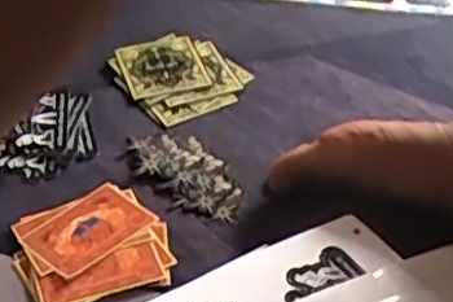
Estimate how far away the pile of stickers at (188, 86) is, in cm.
63.9
